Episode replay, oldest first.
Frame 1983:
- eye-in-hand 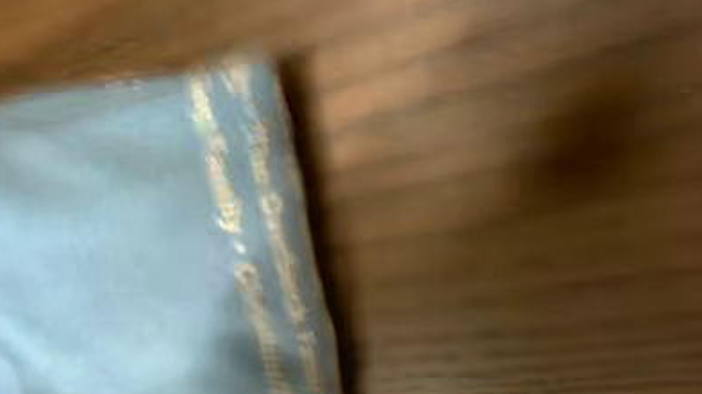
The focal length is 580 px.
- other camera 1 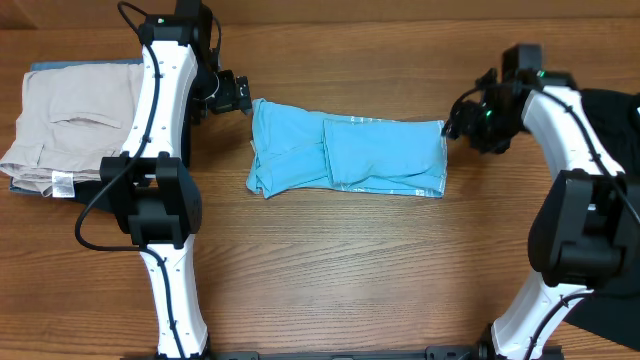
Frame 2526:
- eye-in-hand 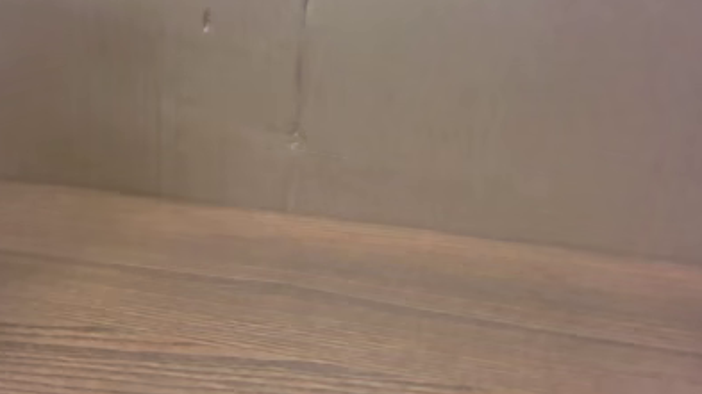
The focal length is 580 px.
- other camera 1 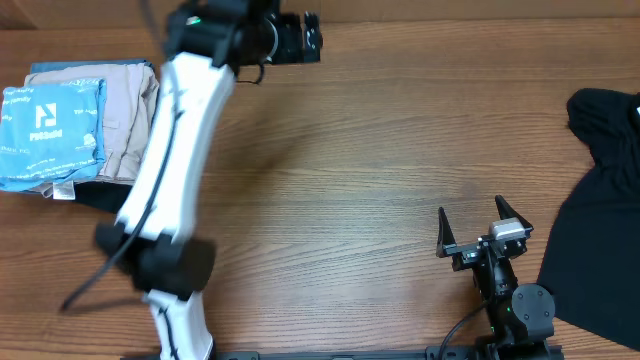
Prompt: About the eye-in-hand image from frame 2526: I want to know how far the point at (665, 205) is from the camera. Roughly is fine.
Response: Roughly 62 cm.

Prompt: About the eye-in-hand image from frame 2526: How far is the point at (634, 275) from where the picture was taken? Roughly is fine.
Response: 59 cm, roughly.

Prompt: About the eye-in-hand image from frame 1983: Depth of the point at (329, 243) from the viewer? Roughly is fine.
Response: It's 15 cm away.

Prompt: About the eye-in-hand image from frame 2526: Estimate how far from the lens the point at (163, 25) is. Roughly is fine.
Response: That's 59 cm.

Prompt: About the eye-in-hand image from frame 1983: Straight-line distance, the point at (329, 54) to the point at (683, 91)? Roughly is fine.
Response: ~7 cm

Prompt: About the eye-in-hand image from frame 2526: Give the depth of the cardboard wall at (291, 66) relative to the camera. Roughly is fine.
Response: Approximately 60 cm.

